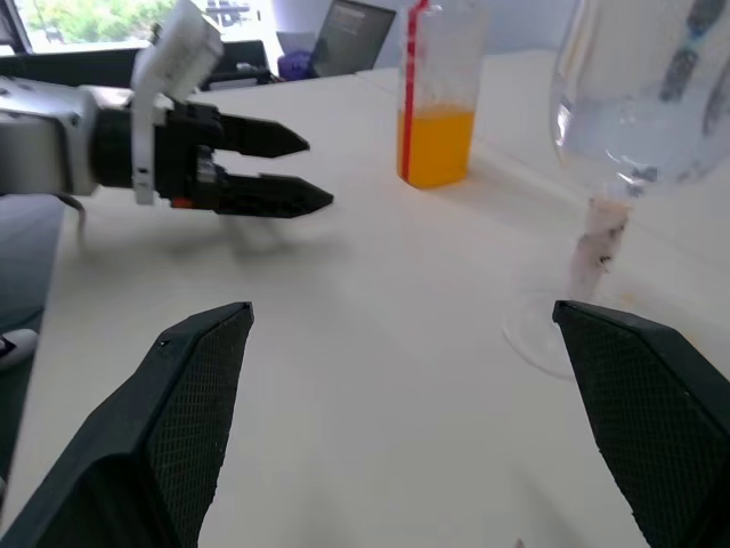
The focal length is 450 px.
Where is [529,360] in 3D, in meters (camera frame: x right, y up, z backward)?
(0.084, -0.043, -0.223)

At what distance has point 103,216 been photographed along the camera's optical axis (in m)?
0.341

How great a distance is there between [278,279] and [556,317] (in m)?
0.199

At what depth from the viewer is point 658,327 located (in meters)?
0.078

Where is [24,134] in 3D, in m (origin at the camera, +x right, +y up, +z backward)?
(-0.184, 0.076, -0.243)

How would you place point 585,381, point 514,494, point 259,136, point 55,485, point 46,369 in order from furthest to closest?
1. point 259,136
2. point 46,369
3. point 514,494
4. point 585,381
5. point 55,485

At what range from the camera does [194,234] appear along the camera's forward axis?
318 millimetres

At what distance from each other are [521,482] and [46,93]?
0.321m

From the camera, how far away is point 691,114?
15.6cm

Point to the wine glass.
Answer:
(623, 147)

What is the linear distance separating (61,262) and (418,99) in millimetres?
278

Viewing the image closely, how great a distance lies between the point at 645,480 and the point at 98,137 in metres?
0.300

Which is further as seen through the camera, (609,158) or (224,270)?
(224,270)

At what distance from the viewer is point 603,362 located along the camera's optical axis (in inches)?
3.31

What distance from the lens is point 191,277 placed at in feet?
0.913

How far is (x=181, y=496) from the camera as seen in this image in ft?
0.214

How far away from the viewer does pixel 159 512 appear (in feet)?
0.198

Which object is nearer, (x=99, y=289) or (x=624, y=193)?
(x=624, y=193)
